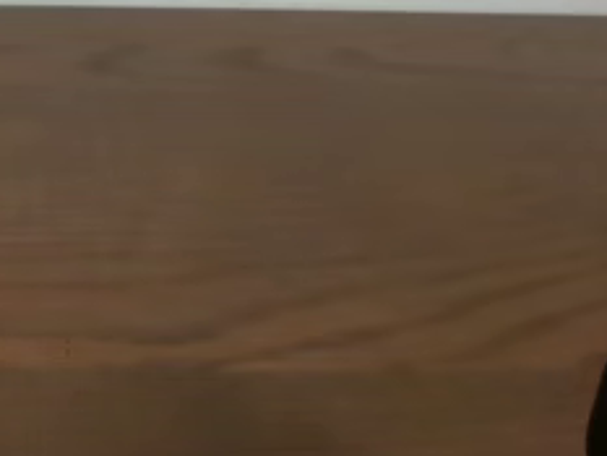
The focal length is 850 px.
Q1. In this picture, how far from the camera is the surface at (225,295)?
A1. 346 mm

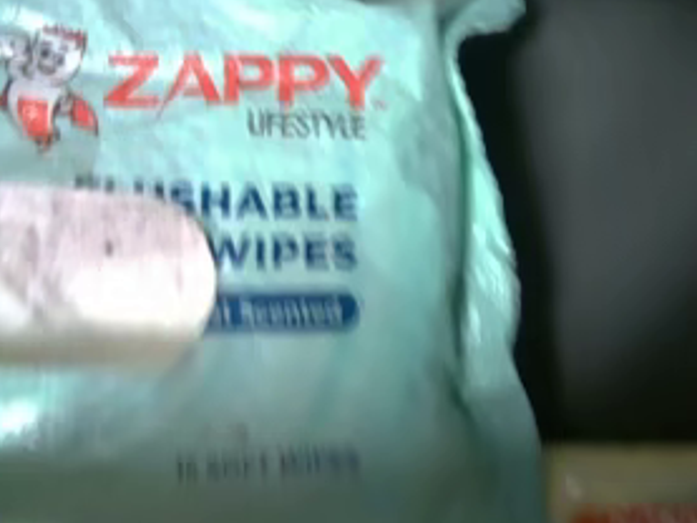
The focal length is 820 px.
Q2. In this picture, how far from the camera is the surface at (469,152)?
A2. 103 mm

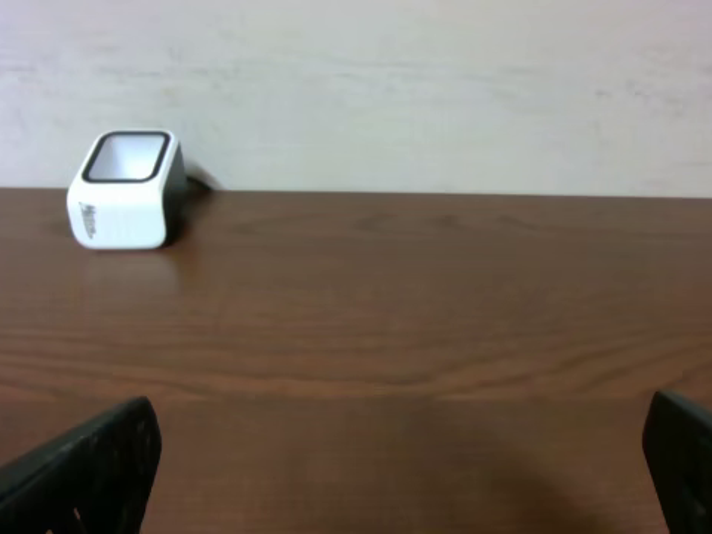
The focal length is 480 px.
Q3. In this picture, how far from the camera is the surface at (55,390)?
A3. 326 mm

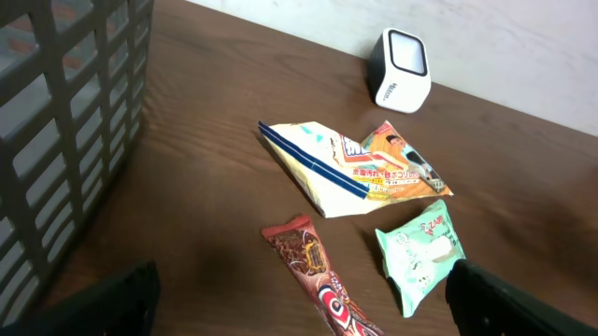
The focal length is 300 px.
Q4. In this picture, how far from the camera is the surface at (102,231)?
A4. 241 mm

